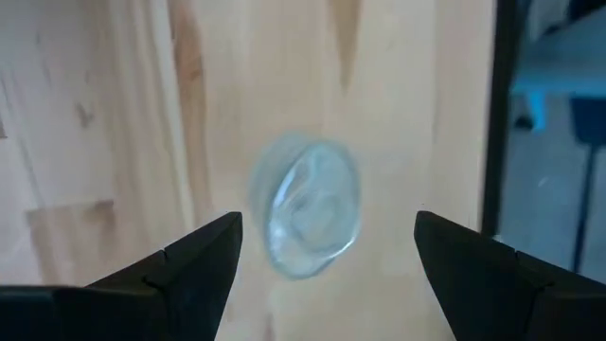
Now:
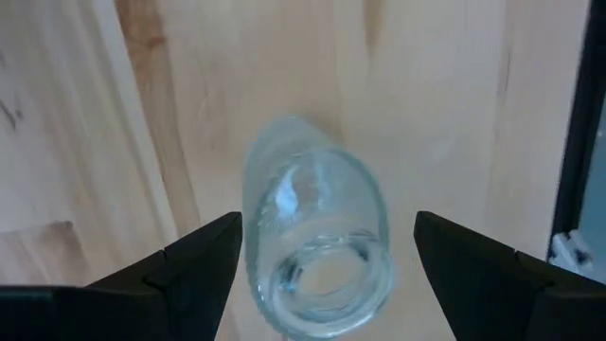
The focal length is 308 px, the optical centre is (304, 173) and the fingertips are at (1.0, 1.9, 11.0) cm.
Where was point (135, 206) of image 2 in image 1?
[165, 195]
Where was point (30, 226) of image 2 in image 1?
[80, 203]
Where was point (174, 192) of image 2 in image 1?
[196, 187]
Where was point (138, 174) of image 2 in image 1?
[170, 170]
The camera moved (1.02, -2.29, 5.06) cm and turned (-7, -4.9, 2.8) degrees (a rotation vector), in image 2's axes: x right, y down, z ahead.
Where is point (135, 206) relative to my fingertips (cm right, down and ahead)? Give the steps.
Match in image 1: (165, 195)
Lens distortion: small
With the camera's turn undone = (165, 195) rotated by (7, 4.9, -2.8) degrees = (196, 163)
Parallax in x = 196 - 135 = 61 px
Pixels from centre = 196 - 304 = -108 px
Depth = (focal length * move right - pixels from centre * move ahead) / parallax = (308 * 1.02 - (-108) * 5.06) / 61 = (314.16 - (-546.48)) / 61 = 860.64 / 61 = 14.1 cm
Right of the camera = (x - centre x) * depth / focal length = (135 - 304) * 14.1 / 308 = -7.7 cm
Down from the camera = (y - centre y) * depth / focal length = (206 - 173) * 14.1 / 308 = 1.5 cm
From the fingertips = (right, down, depth) - fingertips = (-7.7, 1.5, 14.1) - (1.0, 1.9, 11.0) = (-8.7, -0.4, 3.1) cm
Between the fingers? no
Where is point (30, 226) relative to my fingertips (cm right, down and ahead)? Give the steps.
Match in image 1: (80, 203)
Lens distortion: small
With the camera's turn undone = (80, 203) rotated by (7, 4.9, -2.8) degrees = (120, 174)
Parallax in x = 120 - 30 = 90 px
Pixels from centre = 120 - 304 = -184 px
Depth = (focal length * move right - pixels from centre * move ahead) / parallax = (308 * 1.02 - (-184) * 5.06) / 90 = (314.16 - (-931.04)) / 90 = 1245.2 / 90 = 13.8 cm
Right of the camera ~ -12.5 cm
Down from the camera ~ 2.4 cm
From the fingertips = (right, down, depth) - fingertips = (-12.5, 2.4, 13.8) - (1.0, 1.9, 11.0) = (-13.5, 0.5, 2.8) cm
Between the fingers? no
